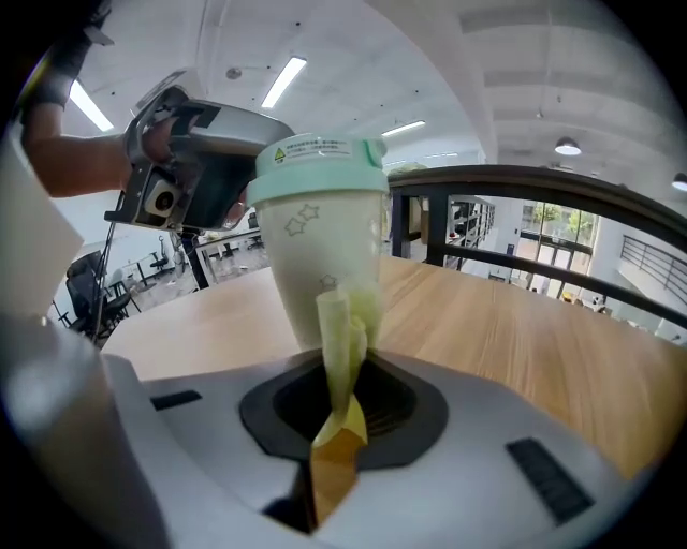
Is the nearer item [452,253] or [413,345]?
[413,345]

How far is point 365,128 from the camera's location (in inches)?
152.06

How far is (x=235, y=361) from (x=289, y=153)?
233mm

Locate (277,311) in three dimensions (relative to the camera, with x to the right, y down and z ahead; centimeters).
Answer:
(-12.5, 7.5, 26.7)

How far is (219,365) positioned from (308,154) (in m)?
0.249

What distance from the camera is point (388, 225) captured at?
0.624 meters

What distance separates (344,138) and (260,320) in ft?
0.903

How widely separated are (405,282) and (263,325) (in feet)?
0.887

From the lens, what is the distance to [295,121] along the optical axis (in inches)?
130.11

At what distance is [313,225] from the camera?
7.1 cm

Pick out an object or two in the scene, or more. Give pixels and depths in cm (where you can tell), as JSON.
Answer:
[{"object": "cloth", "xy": [341, 334], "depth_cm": 7.3}, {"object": "container", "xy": [323, 237]}]

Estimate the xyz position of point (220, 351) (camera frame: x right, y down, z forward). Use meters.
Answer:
(-0.181, 0.116, 0.180)

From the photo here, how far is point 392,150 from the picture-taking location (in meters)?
4.182

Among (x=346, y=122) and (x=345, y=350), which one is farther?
(x=346, y=122)

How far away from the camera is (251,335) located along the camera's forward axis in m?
0.213

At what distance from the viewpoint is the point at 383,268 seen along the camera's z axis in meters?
0.390

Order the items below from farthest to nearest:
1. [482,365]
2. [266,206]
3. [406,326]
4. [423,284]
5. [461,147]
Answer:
[461,147] > [423,284] > [406,326] > [482,365] > [266,206]

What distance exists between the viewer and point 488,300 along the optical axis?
223mm
